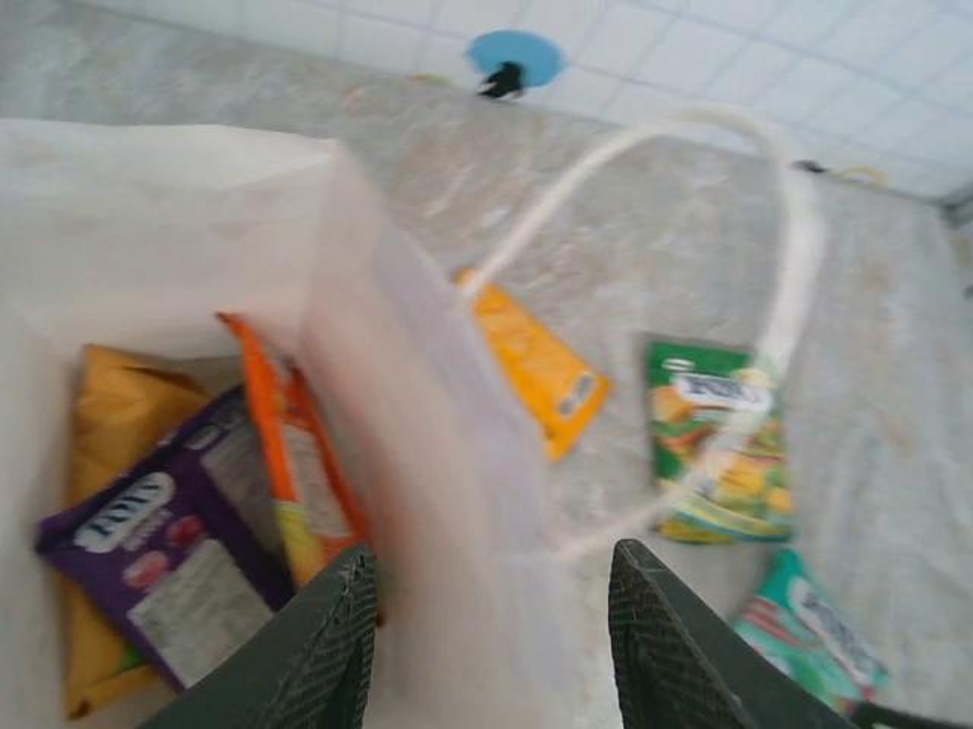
**Question:** Quick one: fingertip distance to the orange packet near <320, 515>? (Unit: centimeters) Roughly is fine. Reply in plain English.
**Answer:** Distance from the fingertips to the orange packet near <320, 515>: 20 centimeters.

**Question:** Which way, and how far, should the hand shift sideways to be centered on the purple packet near <160, 547>? (Unit: centimeters) Roughly is fine. Use a full sentence.
**Answer:** The left-right offset of the purple packet near <160, 547> with respect to the end effector is 14 centimeters to the left.

**Question:** What distance along the pointing axis separates the jaws from the purple packet near <160, 547>? (Unit: centimeters) Roughly is fine. Use a full sentence.
**Answer:** Depth-wise, along the approach, the purple packet near <160, 547> lies in front of the fingers by 12 centimeters.

